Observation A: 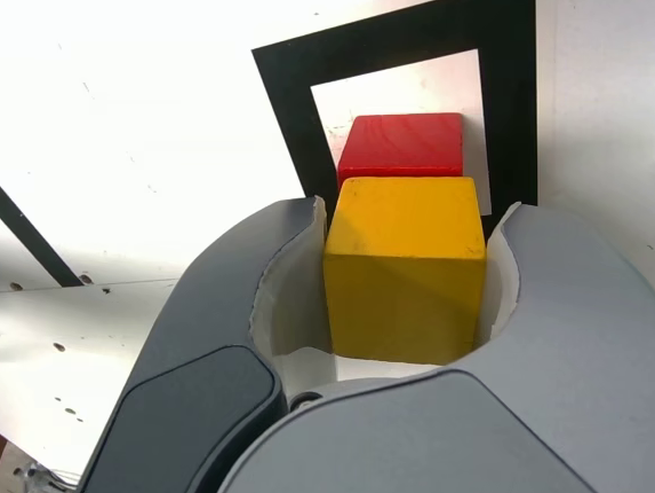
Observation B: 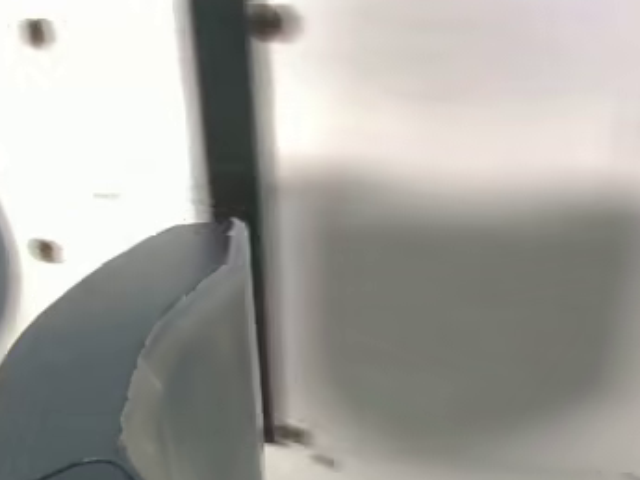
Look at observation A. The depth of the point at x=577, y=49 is 14.5 cm.
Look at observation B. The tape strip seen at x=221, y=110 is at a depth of 19.5 cm.
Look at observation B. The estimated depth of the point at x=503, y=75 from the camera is 18.5 cm.
